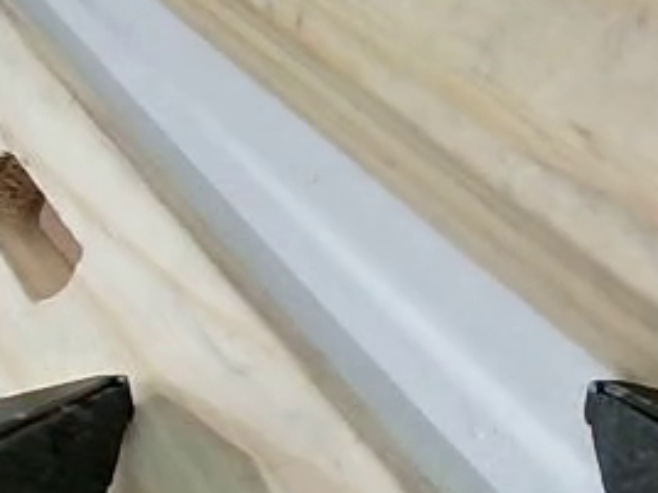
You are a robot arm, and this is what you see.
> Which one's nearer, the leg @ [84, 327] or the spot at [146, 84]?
leg @ [84, 327]
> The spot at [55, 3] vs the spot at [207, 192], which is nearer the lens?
spot at [207, 192]
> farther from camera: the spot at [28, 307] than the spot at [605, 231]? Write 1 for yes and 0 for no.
1
